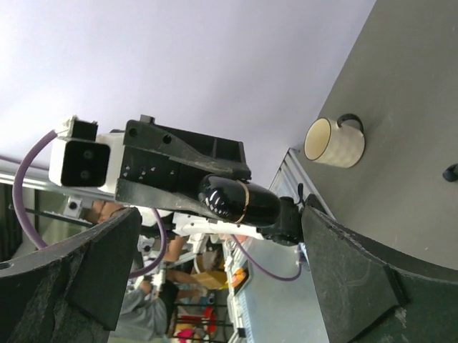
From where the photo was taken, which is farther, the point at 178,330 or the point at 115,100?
the point at 178,330

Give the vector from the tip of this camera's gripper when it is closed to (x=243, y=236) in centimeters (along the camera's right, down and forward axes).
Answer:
(5.7, 20.8, 86.4)

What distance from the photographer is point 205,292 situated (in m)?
3.44

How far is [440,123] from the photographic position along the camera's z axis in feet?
1.33

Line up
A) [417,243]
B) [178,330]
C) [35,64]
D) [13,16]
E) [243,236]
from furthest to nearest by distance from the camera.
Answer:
[178,330], [243,236], [35,64], [13,16], [417,243]

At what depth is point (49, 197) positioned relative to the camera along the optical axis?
3.63 m

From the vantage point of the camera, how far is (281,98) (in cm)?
75.5

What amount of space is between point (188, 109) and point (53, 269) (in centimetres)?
70.1

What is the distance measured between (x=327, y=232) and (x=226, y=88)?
0.66 metres

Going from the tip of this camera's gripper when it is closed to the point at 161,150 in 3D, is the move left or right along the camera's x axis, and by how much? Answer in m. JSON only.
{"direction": "left", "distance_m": 0.049}

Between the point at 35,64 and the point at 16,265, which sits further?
the point at 35,64

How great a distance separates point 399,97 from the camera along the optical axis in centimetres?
48.9

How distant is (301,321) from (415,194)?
0.37m

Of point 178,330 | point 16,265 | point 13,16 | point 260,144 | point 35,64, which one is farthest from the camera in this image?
point 178,330

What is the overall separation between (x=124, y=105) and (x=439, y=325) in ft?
2.48

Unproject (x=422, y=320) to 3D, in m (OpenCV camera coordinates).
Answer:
(0.042, 0.032, 0.060)

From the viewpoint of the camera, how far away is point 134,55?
0.65 m

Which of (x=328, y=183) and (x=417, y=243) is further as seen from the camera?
(x=328, y=183)

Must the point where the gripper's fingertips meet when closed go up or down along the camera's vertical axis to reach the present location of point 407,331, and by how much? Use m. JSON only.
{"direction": "down", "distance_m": 0.017}

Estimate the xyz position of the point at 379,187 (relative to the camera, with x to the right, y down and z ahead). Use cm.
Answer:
(26.5, 2.4, 49.1)

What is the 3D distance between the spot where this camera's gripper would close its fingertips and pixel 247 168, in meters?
0.04

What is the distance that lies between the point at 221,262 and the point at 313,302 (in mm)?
1325

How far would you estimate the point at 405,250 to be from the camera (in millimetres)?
418

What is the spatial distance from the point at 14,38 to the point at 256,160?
25.96 inches

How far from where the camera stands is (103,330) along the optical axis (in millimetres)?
102

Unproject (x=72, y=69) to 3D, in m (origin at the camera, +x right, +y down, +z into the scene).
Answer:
(-0.367, -0.247, 0.652)

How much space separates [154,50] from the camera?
65.0 cm
